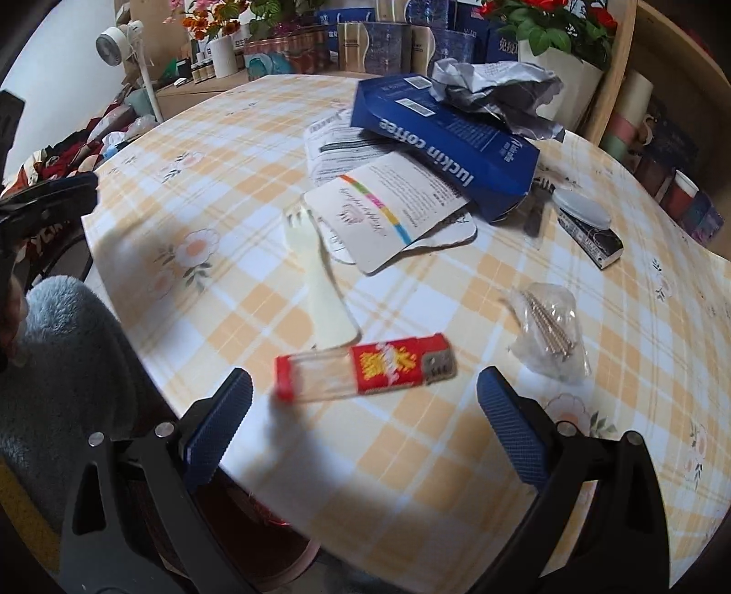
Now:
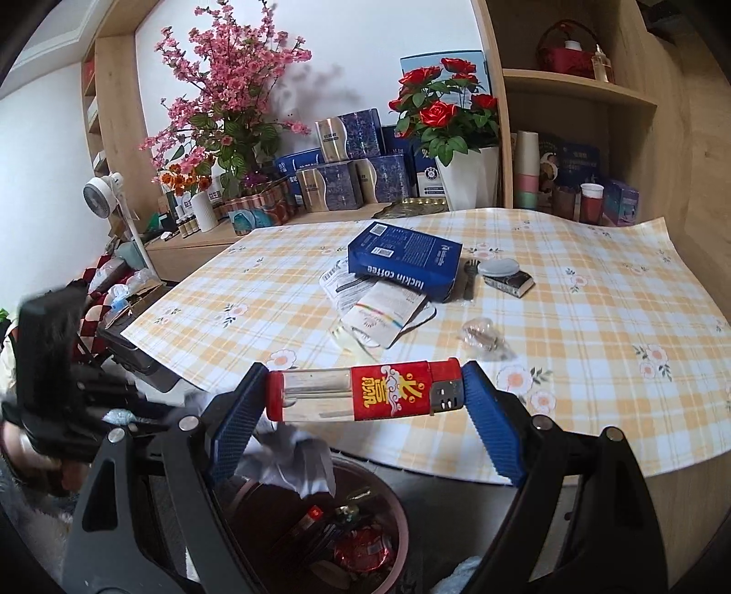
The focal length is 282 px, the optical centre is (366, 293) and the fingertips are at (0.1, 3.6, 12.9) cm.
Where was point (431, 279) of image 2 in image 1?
[488, 176]
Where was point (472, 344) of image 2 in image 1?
[527, 330]
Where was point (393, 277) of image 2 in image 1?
[421, 149]
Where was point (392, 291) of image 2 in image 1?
[412, 172]
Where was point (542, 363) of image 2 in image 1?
[609, 408]
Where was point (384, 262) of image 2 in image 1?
[413, 119]
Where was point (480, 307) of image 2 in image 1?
[547, 257]
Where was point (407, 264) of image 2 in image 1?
[454, 137]
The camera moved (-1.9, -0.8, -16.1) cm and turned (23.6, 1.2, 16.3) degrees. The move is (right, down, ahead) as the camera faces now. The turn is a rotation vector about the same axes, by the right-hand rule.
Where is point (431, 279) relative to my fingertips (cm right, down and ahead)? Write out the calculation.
In image 1: (488, 176)
Lens distortion: too large to triangulate
Estimated depth ≈ 34.8 cm
Right of the camera ≈ 8.2 cm
Down from the camera ≈ -1.7 cm
Offset = (right, down, depth) − fingertips = (8.2, -1.7, 34.8) − (0.1, 3.6, 12.9) = (8.1, -5.3, 21.9) cm
Between the fingers? no
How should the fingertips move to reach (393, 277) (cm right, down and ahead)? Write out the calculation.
In image 1: (421, 149)
Lens distortion: too large to triangulate
Estimated depth ≈ 35.5 cm
Right of the camera = (x − centre x) × depth / focal length = (393 − 366) × 35.5 / 282 = 3.4 cm
Down from the camera = (y − centre y) × depth / focal length = (277 − 293) × 35.5 / 282 = -2.0 cm
Offset = (right, down, depth) − fingertips = (3.4, -2.0, 35.5) − (0.1, 3.6, 12.9) = (3.3, -5.6, 22.6) cm
Between the fingers? no
